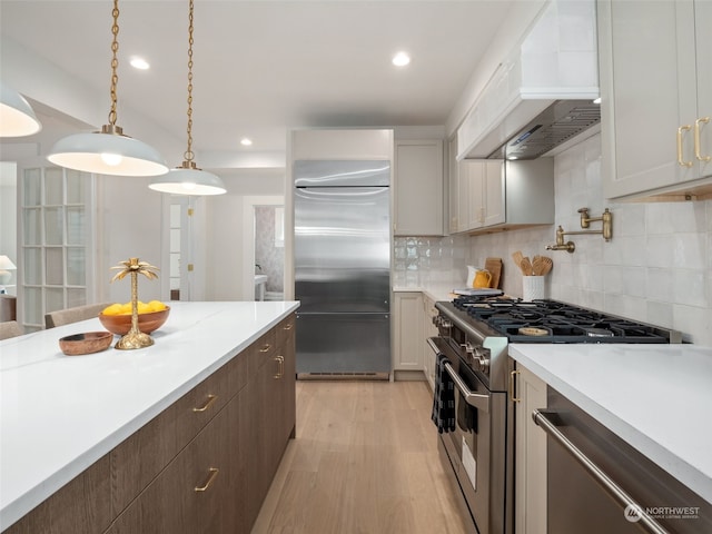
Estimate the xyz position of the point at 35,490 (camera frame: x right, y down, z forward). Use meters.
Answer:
(-0.41, 0.29, 0.49)

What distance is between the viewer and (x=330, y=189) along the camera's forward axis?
11.8 feet

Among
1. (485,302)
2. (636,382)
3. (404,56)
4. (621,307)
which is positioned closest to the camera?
(636,382)

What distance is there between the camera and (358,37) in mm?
2486

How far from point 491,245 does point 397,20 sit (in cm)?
193

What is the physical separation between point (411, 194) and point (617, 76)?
2.66m

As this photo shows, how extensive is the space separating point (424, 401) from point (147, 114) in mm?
3910

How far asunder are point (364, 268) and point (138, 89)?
2540 millimetres

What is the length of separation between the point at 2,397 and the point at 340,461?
5.82 feet

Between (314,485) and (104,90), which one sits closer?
(314,485)

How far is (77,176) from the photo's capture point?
11.3ft

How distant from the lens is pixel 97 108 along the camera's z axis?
3.32 m

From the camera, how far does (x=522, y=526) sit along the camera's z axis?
3.96 feet

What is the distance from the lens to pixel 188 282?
5609 millimetres

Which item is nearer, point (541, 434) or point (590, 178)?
point (541, 434)

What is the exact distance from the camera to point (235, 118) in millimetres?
3959

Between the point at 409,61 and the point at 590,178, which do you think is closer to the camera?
the point at 590,178

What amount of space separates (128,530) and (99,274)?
3.32 m

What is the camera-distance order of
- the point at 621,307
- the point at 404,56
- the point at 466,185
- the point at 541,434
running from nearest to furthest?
the point at 541,434 → the point at 621,307 → the point at 404,56 → the point at 466,185

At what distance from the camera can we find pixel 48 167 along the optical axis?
11.6 ft

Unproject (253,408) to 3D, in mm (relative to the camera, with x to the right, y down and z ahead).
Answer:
(-414, 571, 1527)

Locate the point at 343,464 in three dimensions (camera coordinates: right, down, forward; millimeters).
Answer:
(-73, 1134, 2178)

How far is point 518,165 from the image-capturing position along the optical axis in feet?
7.79
